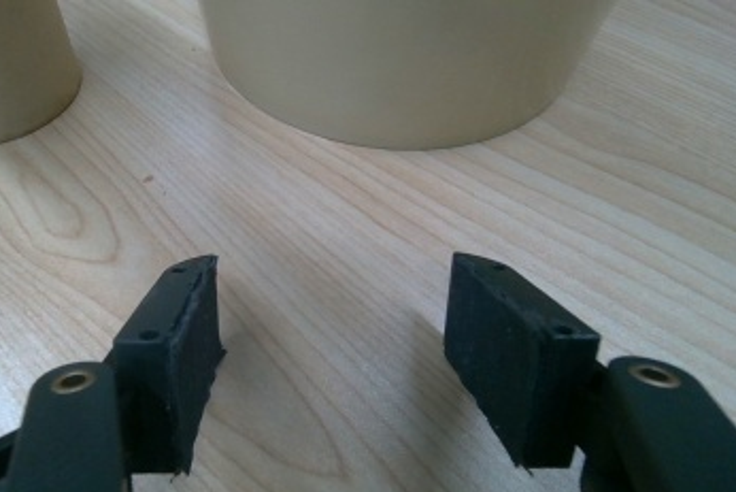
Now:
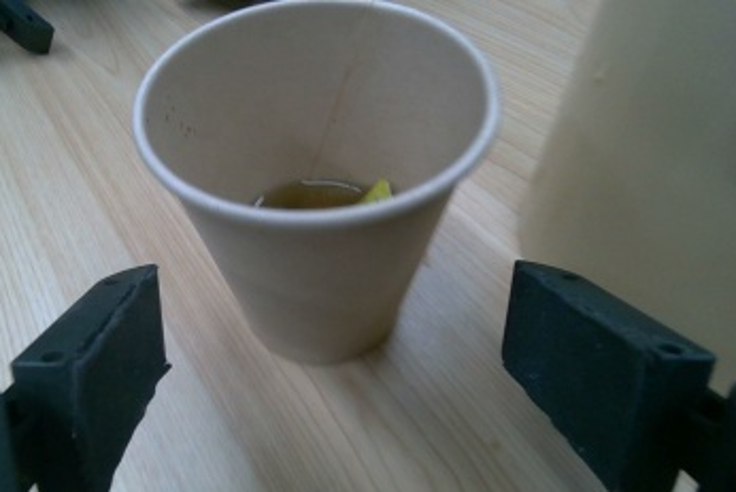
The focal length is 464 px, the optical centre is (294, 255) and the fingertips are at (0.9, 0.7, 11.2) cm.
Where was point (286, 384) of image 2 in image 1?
out of view
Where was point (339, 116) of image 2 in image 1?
out of view
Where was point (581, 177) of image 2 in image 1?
out of view
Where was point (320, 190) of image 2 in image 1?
out of view
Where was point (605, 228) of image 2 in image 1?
out of view
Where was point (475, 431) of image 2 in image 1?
[131, 172]
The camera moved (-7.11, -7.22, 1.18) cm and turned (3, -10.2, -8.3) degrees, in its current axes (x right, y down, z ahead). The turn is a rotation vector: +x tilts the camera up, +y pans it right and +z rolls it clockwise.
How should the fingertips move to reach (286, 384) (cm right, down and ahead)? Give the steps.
Same point in image 1: out of view, so can't triangulate
Depth ≈ 14.3 cm
Right of the camera = (x − centre x) × depth / focal length = (286 − 294) × 14.3 / 464 = -0.2 cm
Down from the camera = (y − centre y) × depth / focal length = (384 − 255) × 14.3 / 464 = 4.0 cm
From the fingertips = (right, down, depth) − fingertips = (-0.2, 4.0, 14.3) − (0.9, 0.7, 11.2) = (-1.1, 3.3, 3.1) cm
If I closed now, would that point be between the fingertips? no
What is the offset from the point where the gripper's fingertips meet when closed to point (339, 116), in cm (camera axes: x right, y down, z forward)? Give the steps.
Same point in image 1: out of view, so can't triangulate
Depth ≈ 13.5 cm
Right of the camera = (x − centre x) × depth / focal length = (339 − 294) × 13.5 / 464 = 1.3 cm
Down from the camera = (y − centre y) × depth / focal length = (116 − 255) × 13.5 / 464 = -4.0 cm
From the fingertips = (right, down, depth) − fingertips = (1.3, -4.0, 13.5) − (0.9, 0.7, 11.2) = (0.4, -4.7, 2.3) cm
If I closed now, would that point be between the fingertips? no
